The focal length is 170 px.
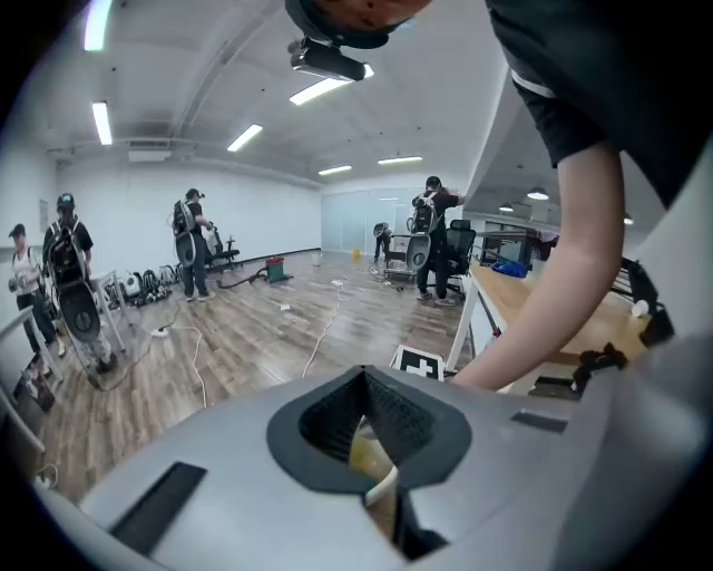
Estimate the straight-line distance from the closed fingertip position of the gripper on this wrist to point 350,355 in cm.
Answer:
127.0

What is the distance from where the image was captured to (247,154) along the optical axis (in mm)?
3316

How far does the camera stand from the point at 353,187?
5.656m

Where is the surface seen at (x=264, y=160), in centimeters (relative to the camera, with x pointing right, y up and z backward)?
(-267.4, 355.0, -376.5)

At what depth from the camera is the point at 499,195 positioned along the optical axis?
503.6 centimetres

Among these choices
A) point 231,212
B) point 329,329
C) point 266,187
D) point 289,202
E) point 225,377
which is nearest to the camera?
point 225,377

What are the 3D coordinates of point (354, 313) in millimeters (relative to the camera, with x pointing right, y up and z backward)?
(-43, -338, -1913)

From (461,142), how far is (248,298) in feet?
20.138

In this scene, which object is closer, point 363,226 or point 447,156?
point 447,156

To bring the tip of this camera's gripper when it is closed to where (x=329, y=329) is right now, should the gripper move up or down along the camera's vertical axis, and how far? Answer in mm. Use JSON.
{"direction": "down", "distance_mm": 388}

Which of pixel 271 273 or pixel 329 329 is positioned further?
pixel 271 273

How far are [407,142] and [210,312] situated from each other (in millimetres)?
6026

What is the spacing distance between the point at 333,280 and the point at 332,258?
235.0cm

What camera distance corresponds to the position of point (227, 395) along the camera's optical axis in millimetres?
794

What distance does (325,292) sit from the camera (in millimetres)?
2507

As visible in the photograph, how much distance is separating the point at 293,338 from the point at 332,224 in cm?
578.1

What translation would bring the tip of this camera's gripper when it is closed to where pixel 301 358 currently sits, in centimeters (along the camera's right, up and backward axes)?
(-45.2, -52.1, -109.4)

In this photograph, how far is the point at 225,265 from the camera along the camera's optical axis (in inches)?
154.88

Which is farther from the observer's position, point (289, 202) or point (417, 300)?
point (289, 202)

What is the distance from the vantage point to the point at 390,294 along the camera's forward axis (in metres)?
2.481

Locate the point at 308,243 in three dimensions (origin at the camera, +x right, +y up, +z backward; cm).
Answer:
(-202.2, 164.1, -646.2)

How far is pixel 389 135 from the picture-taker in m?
3.718

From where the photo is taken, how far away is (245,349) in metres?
1.228

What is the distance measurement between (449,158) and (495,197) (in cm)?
299.2

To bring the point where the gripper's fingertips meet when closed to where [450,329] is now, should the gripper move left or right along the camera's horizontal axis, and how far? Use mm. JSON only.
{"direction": "right", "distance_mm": 950}

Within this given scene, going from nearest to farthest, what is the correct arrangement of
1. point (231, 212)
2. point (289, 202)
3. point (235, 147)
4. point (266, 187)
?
point (235, 147) → point (231, 212) → point (266, 187) → point (289, 202)

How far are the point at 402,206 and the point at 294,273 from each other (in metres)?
3.988
